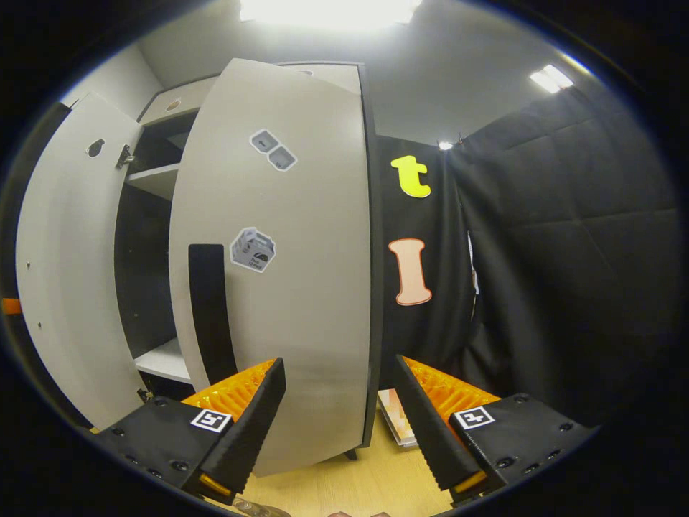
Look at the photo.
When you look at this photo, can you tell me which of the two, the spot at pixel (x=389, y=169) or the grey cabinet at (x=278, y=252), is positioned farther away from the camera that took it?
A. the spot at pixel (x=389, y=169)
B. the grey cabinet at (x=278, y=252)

A

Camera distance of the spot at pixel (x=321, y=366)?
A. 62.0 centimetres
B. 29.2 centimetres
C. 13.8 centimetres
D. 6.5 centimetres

B

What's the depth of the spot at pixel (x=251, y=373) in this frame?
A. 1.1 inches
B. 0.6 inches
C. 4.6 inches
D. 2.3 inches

C

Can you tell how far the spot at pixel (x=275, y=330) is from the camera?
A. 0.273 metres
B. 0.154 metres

A

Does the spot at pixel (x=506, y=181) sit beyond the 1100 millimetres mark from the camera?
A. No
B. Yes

A

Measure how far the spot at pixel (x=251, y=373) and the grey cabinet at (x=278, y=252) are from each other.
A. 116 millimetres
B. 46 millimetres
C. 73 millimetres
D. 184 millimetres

D

